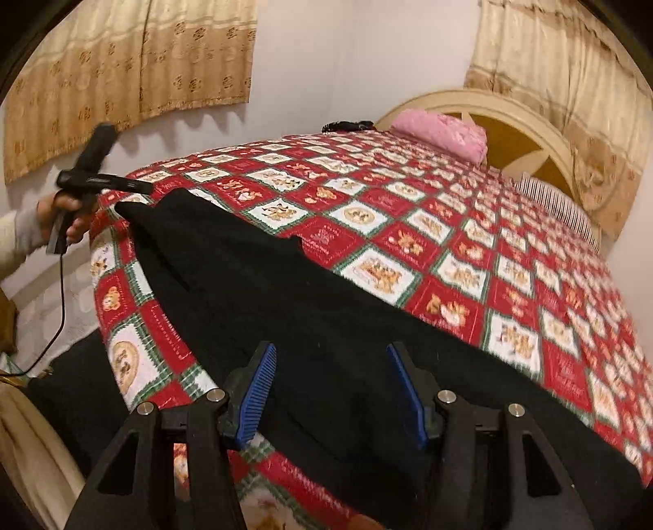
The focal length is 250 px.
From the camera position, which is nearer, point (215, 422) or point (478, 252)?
point (215, 422)

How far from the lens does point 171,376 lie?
165 mm

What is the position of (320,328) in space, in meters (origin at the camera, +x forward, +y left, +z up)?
(0.205, 0.007, -0.039)

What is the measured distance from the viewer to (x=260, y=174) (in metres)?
0.497

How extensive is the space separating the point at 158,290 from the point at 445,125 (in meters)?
1.532

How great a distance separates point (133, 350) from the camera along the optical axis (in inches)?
6.79

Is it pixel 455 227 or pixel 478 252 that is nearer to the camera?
pixel 478 252

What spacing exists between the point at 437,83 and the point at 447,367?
194.3 centimetres

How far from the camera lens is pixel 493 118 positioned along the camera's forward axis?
1118 millimetres

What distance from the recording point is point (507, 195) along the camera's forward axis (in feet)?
2.674

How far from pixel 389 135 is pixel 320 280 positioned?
1350mm

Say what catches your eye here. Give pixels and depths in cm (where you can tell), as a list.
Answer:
- cable (63, 305)
- striped pillow (560, 204)
- pants (285, 293): 23.3 cm
- cream headboard (531, 122)
- pink pillow (445, 130): 111.6 cm

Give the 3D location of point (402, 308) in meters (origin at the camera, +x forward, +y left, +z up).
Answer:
(0.260, -0.079, -0.030)

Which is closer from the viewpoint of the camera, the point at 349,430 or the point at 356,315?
the point at 349,430

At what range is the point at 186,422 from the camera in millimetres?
64

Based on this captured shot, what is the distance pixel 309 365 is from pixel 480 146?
4.987ft

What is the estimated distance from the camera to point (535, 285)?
0.332m

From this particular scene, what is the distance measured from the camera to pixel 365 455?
0.439 feet
